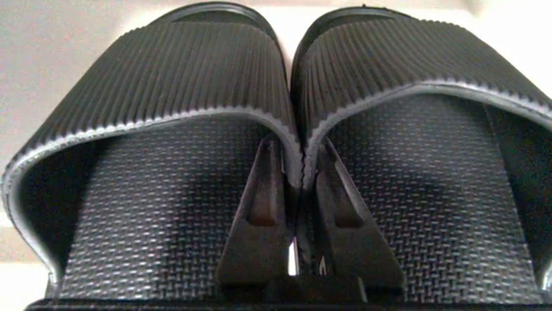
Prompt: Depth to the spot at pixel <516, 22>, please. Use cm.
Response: The camera is separated from the spot at pixel <516, 22> by 24.1 cm.

